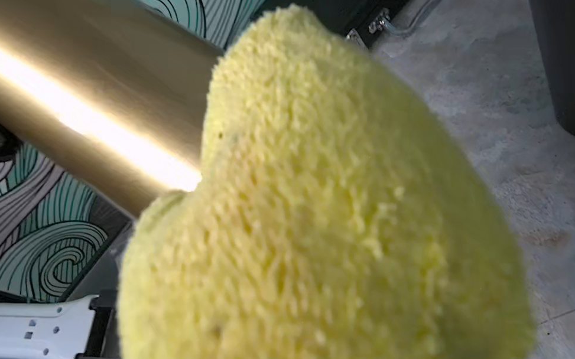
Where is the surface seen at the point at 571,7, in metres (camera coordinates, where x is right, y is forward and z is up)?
(0.171, 0.246, 0.099)

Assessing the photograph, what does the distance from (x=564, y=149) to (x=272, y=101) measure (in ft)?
1.302

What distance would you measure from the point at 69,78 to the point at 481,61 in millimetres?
444

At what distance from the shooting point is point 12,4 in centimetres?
11.8

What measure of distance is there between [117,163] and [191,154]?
26 millimetres

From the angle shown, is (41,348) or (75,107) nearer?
(75,107)

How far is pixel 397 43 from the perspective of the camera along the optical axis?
0.520 meters

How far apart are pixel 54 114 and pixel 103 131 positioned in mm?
18

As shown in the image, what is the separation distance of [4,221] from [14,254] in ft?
0.208

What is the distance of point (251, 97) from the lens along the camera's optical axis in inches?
2.43

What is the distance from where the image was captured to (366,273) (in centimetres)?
5.3

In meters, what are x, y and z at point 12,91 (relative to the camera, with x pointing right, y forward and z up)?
(-0.092, 0.122, 0.027)

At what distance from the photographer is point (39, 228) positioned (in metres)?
0.635

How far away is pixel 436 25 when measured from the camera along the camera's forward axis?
0.499 m

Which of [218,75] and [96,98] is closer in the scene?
[218,75]

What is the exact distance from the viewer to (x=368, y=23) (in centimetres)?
51.3

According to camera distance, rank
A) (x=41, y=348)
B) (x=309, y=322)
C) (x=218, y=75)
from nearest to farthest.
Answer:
(x=309, y=322) < (x=218, y=75) < (x=41, y=348)

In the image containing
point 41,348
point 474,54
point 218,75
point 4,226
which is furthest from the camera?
point 4,226

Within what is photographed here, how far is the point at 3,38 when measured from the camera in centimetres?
11.8

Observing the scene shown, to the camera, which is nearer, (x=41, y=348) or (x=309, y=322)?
(x=309, y=322)

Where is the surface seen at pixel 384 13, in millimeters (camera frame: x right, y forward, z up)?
(126, 515, 206)

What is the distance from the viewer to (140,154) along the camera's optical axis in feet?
0.394
